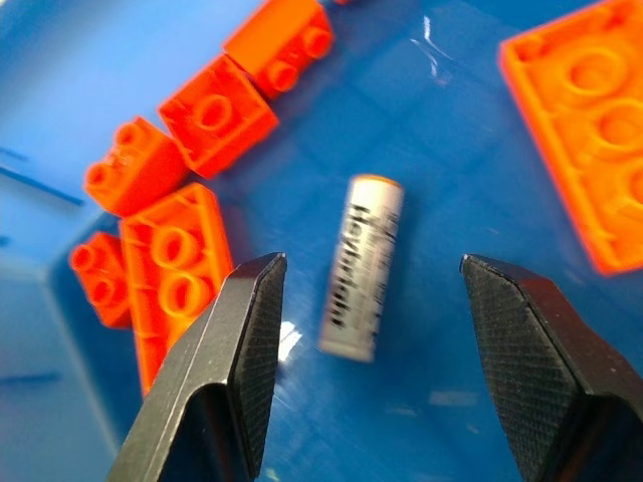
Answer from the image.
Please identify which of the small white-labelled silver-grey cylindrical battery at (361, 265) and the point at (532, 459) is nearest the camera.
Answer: point at (532, 459)
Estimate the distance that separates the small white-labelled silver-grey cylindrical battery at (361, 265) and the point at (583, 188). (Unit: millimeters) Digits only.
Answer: 60
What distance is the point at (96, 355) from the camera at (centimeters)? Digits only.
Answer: 14.1
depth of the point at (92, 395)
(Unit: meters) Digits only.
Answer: 0.135
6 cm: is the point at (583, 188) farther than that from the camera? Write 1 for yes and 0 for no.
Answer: 1
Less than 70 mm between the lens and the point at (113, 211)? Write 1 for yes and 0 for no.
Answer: 0
